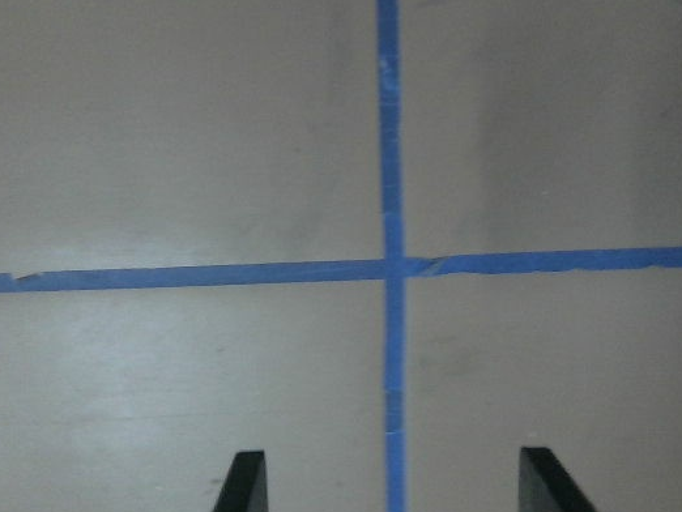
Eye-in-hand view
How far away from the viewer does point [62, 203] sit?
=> Close to 11.7 in.
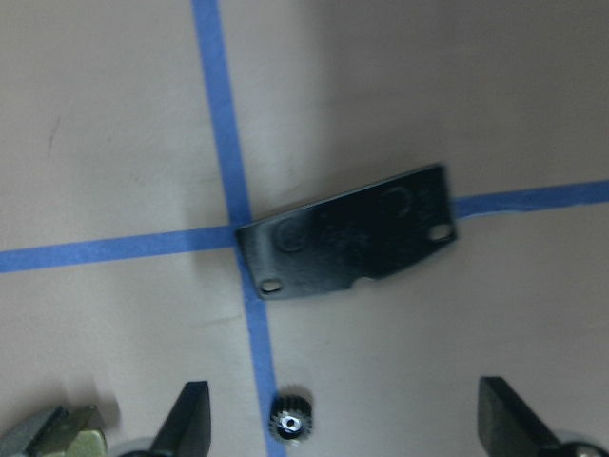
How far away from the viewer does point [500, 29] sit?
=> Close to 6.7 in.
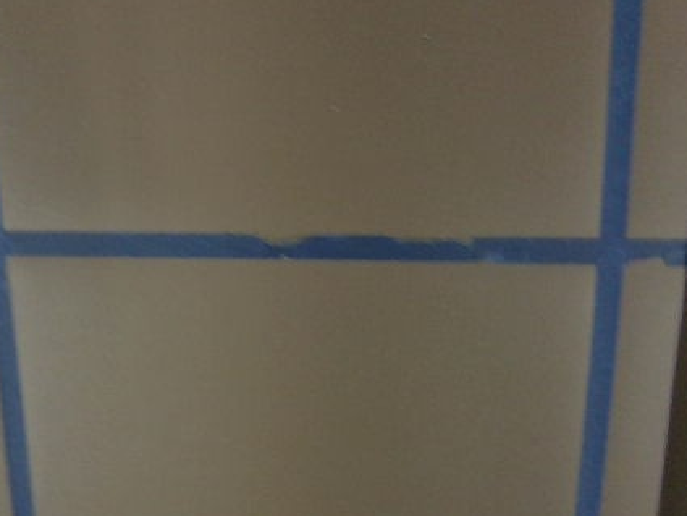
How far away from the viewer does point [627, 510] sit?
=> Close to 12.2 in.
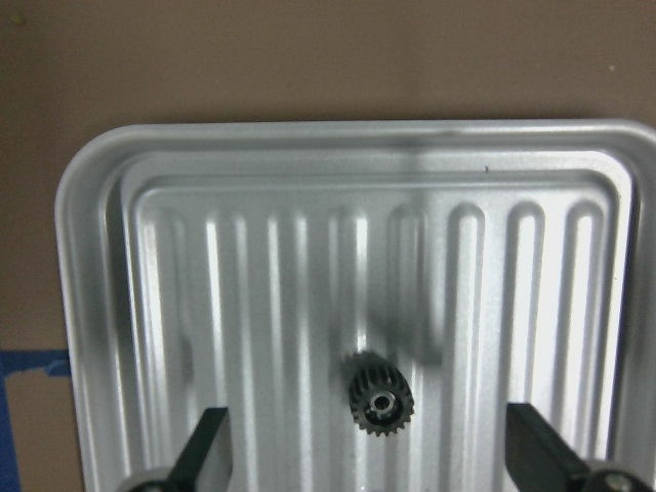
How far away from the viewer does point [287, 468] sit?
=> Close to 6.9 in.
